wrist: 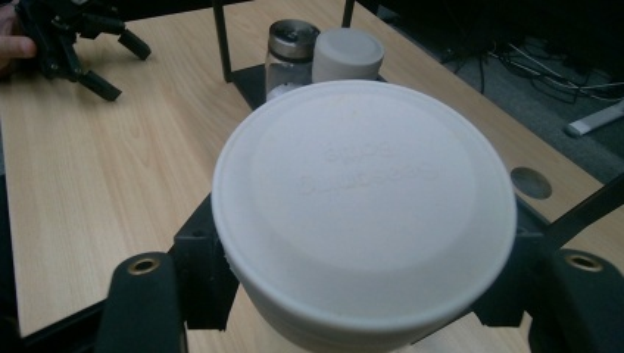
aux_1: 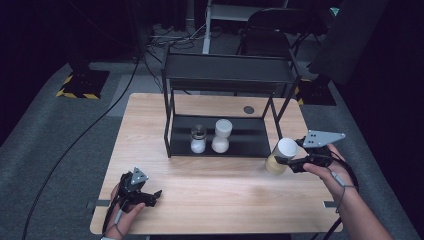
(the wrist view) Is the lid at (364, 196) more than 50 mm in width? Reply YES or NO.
YES
